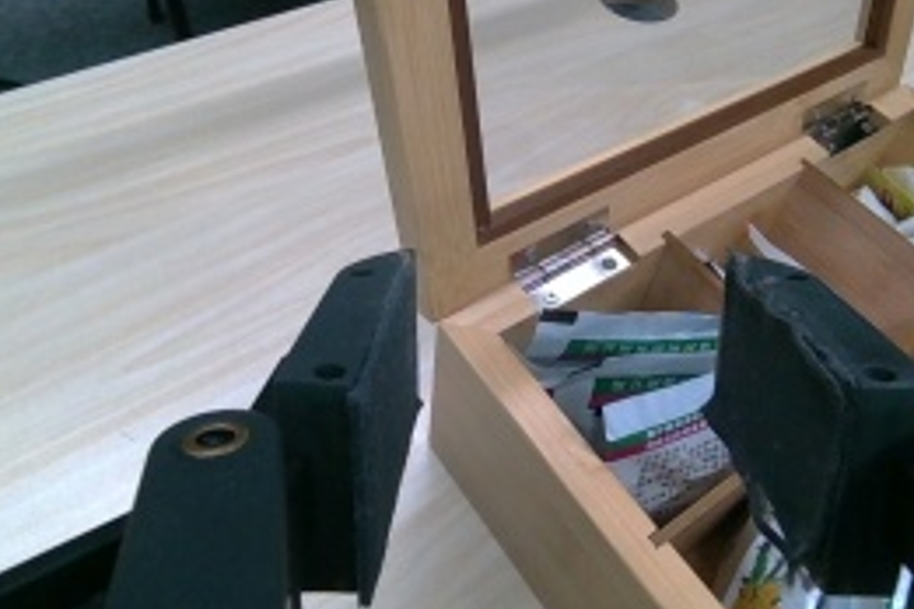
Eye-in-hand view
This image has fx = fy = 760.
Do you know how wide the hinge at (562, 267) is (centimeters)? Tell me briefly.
The real width of the hinge at (562, 267) is roughly 1.8 centimeters.

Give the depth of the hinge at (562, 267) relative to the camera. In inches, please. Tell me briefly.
In this image, the depth of the hinge at (562, 267) is roughly 9.0 inches.

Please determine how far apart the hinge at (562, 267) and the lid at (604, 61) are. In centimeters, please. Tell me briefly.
Measured point to point, the hinge at (562, 267) and the lid at (604, 61) are 6.3 centimeters apart.

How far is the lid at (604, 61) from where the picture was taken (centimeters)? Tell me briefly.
The lid at (604, 61) has a depth from the camera of 22.5 centimeters.

